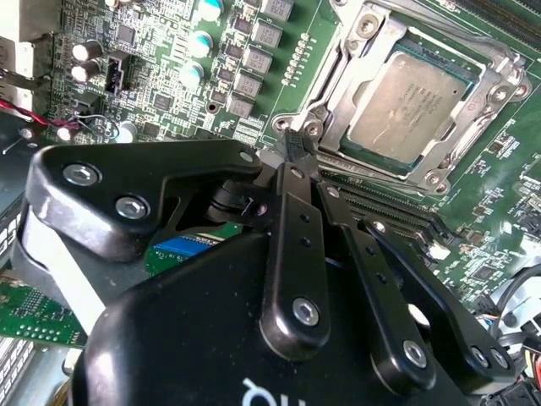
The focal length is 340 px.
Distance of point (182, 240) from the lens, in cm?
Roughly 19.7 cm from the viewpoint.
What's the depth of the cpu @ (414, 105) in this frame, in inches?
Its depth is about 5.8 in.
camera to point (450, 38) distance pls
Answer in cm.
About 13.7 cm.
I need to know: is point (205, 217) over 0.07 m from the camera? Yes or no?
Yes
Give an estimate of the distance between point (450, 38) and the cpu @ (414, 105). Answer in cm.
Best guess: 2.9 cm.
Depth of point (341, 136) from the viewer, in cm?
I'd say 15.7 cm.
